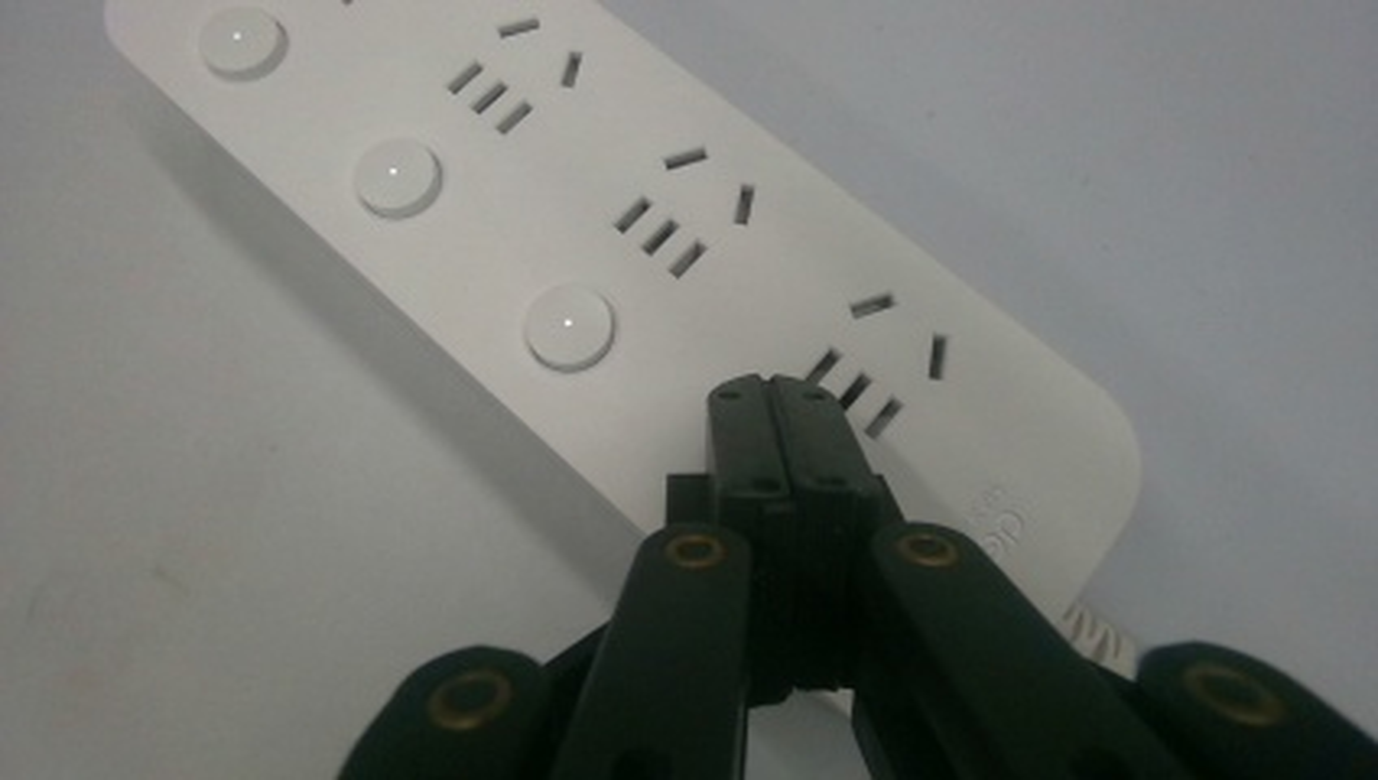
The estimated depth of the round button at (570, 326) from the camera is 11.6 centimeters.
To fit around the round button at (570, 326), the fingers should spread 1.4 centimeters.
